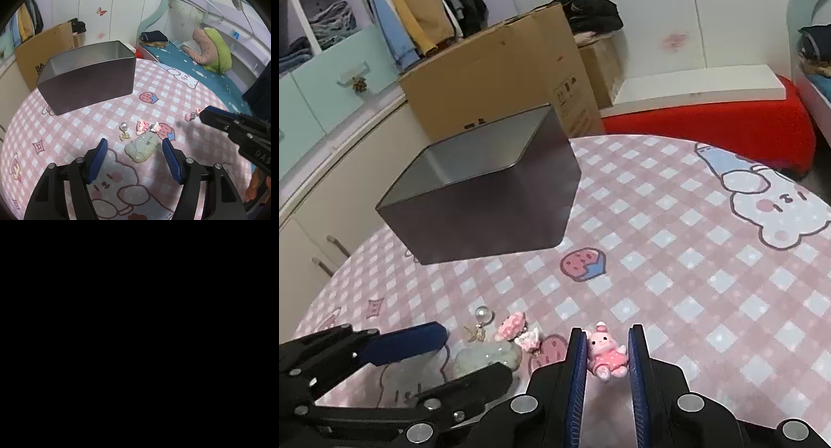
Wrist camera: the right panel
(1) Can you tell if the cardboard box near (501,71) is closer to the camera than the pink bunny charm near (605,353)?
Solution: No
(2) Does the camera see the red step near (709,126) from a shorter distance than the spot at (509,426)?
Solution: No
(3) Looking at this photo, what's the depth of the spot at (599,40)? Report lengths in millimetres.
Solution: It's 1122 millimetres away.
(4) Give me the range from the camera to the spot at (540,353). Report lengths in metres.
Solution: Approximately 0.175 metres.
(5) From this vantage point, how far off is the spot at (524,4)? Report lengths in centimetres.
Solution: 128.7 centimetres, roughly.
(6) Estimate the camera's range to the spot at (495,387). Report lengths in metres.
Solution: Roughly 0.149 metres.
